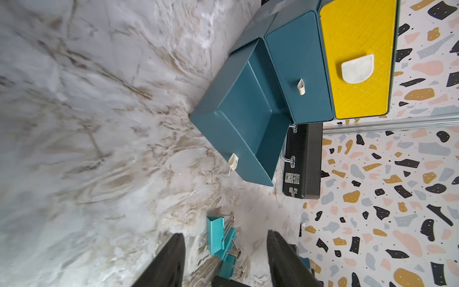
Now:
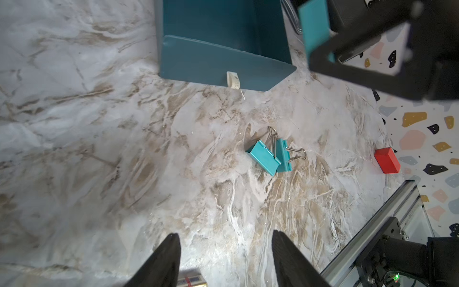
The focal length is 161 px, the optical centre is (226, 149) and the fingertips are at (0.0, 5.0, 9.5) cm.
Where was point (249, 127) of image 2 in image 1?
[219, 199]
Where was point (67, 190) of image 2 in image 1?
[38, 147]
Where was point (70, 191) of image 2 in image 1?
[39, 149]
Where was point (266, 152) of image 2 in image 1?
[220, 230]
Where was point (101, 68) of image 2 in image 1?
[156, 79]
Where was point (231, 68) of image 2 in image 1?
[237, 153]
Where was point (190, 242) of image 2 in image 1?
[104, 278]
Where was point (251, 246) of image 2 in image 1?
out of view
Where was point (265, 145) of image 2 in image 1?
[223, 225]
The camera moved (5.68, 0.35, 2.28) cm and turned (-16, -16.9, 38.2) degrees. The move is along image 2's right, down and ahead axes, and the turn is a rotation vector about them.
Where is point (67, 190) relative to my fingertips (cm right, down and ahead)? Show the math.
Match in image 1: (38, 147)
Lens distortion: small
With the camera's turn undone = (38, 147) rotated by (16, 16.9, -38.2) degrees = (141, 185)
Parallax in x = 141 − 67 = 74 px
Pixels from centre = 141 − 226 = -85 px
Depth = (focal length × move right − pixels from centre × move ahead) / parallax = (161 × 5.68 − (-85) × 2.28) / 74 = (914.48 − (-193.8)) / 74 = 1108.28 / 74 = 15.0 cm
Right of the camera ≈ -14.8 cm
Down from the camera ≈ 3.6 cm
Offset = (right, down, depth) − fingertips = (-14.8, 3.6, 15.0) − (0.0, 5.0, 9.5) = (-14.8, -1.4, 5.5) cm
Would the fingertips close on that exact spot? no
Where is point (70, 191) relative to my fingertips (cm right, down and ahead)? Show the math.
Match in image 1: (39, 149)
Lens distortion: small
With the camera's turn undone = (39, 149) rotated by (16, 16.9, -38.2) degrees = (143, 186)
Parallax in x = 143 − 70 = 73 px
Pixels from centre = 143 − 226 = -83 px
Depth = (focal length × move right − pixels from centre × move ahead) / parallax = (161 × 5.68 − (-83) × 2.28) / 73 = (914.48 − (-189.24)) / 73 = 1103.72 / 73 = 15.1 cm
Right of the camera ≈ -14.7 cm
Down from the camera ≈ 3.7 cm
Offset = (right, down, depth) − fingertips = (-14.7, 3.7, 15.1) − (0.0, 5.0, 9.5) = (-14.7, -1.3, 5.6) cm
Would the fingertips close on that exact spot? no
